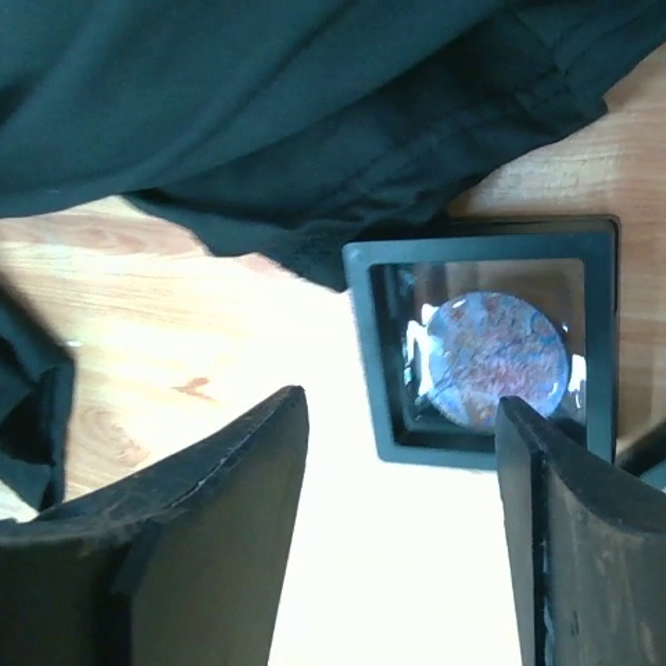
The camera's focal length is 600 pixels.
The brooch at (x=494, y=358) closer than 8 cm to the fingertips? Yes.
